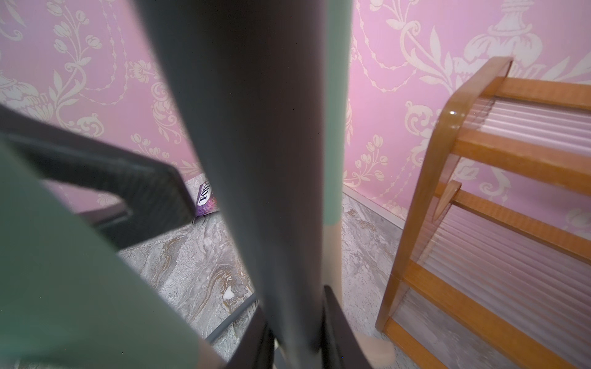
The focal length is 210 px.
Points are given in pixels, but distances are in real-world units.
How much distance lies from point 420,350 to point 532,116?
0.880 ft

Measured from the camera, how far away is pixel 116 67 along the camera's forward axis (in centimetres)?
47.9

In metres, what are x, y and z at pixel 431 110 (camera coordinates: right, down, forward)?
(0.199, -0.097, 0.304)

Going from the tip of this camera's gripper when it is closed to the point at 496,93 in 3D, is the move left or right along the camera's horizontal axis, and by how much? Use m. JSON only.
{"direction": "right", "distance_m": 0.141}

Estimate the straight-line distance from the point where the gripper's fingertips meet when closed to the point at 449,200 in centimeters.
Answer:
21.3

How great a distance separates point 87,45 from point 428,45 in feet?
2.122

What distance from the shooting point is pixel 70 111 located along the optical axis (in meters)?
0.462

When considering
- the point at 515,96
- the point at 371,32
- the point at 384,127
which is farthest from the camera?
the point at 384,127

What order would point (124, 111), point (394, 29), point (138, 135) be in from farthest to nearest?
point (138, 135) → point (124, 111) → point (394, 29)

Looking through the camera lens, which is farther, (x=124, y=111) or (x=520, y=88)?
(x=124, y=111)

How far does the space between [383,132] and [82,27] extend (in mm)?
638

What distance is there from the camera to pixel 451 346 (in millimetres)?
273

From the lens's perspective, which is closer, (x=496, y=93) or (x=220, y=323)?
(x=496, y=93)

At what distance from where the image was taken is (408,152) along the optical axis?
36.3cm

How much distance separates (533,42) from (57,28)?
2.446ft

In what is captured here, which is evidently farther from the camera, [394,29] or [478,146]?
[394,29]

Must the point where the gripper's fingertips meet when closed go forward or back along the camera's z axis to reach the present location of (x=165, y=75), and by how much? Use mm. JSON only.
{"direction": "back", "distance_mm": 57}

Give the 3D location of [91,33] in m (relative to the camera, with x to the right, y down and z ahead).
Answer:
(-0.431, -0.288, 0.435)

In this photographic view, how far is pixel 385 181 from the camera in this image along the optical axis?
1.421 feet

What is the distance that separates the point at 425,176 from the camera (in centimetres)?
12.6

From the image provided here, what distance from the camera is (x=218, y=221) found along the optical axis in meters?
0.489

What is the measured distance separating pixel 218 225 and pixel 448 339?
444 millimetres

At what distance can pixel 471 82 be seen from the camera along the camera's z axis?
0.379 ft

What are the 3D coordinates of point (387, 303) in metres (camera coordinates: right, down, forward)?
(0.103, 0.130, 0.234)

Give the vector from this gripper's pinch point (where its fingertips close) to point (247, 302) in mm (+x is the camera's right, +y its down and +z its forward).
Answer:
(-81, 138, 250)

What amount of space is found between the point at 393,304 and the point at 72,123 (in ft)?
2.331

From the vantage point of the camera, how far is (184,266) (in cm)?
41.1
